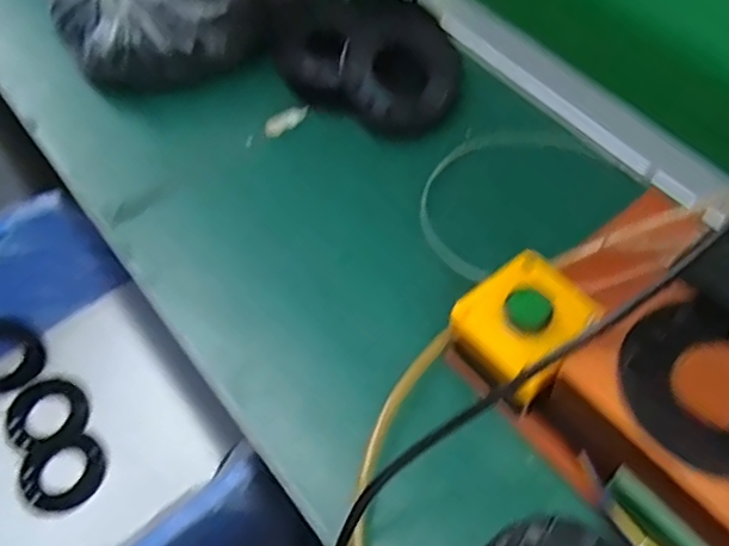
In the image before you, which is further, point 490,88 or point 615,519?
point 490,88

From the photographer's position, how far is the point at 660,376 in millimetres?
340

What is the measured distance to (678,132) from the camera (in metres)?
0.788

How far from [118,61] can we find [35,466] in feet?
1.589

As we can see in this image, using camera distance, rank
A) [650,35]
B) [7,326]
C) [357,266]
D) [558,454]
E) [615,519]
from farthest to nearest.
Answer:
[7,326]
[650,35]
[357,266]
[558,454]
[615,519]

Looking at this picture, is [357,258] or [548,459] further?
[357,258]

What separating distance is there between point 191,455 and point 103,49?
0.521 meters

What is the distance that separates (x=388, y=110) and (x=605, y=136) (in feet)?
1.048

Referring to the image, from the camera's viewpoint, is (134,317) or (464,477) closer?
(464,477)

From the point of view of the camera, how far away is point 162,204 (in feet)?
1.843

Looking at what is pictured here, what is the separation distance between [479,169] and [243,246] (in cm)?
19.0

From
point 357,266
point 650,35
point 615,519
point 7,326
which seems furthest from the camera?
point 7,326

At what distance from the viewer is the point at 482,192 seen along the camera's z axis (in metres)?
0.551

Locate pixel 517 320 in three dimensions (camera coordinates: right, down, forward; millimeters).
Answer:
(88, 27, 396)

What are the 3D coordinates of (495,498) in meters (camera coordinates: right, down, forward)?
(0.080, 0.138, 0.420)

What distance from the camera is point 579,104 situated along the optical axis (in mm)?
760

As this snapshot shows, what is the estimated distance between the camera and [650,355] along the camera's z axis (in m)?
0.345

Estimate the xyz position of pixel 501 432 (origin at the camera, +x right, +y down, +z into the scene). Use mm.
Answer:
(86, 100, 431)

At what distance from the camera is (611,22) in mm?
737

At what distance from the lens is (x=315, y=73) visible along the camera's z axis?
23.40 inches

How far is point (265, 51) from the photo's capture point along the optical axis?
63.1cm

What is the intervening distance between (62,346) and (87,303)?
6.8 centimetres

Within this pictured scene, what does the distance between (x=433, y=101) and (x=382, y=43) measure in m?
0.062
